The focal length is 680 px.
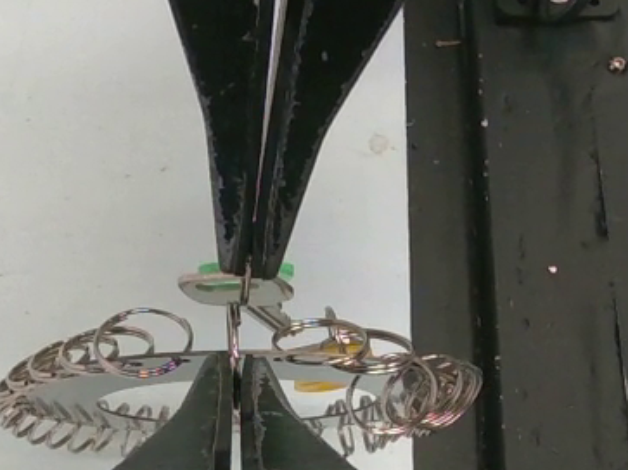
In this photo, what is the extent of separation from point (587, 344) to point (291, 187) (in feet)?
0.911

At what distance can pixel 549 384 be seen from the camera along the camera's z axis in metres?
0.343

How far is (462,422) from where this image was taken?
0.342m

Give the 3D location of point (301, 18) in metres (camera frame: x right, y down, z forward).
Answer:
(-0.002, -0.030, 0.096)

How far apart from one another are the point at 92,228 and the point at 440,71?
22.5cm

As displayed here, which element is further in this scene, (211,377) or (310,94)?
(211,377)

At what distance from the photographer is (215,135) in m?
0.112

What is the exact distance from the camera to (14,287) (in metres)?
0.349

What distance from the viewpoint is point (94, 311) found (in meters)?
0.347

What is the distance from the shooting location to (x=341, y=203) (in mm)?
382

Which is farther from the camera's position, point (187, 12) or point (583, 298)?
point (583, 298)

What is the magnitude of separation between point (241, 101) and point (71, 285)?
27.6 centimetres

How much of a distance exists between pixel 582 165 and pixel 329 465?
1.124ft

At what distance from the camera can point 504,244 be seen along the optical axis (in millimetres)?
371

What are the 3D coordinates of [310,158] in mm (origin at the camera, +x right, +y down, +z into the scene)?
(-1, -13, 116)

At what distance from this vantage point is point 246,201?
12.3cm

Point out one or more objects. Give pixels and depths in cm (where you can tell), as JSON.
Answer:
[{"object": "keyring", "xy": [87, 382]}, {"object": "black rail", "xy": [568, 304], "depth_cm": 35.9}, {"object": "yellow tag", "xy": [315, 386]}, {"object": "green tag", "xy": [286, 272]}]

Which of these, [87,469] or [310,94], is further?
[87,469]
